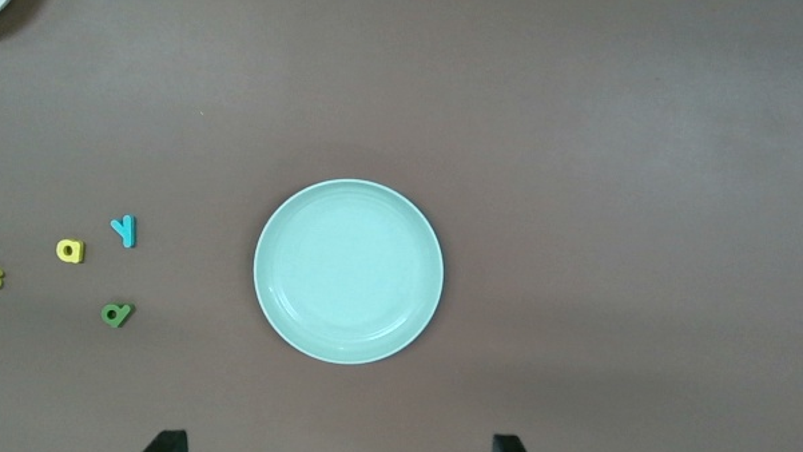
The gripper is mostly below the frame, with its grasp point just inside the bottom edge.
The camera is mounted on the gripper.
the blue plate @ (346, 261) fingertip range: 40.0 cm
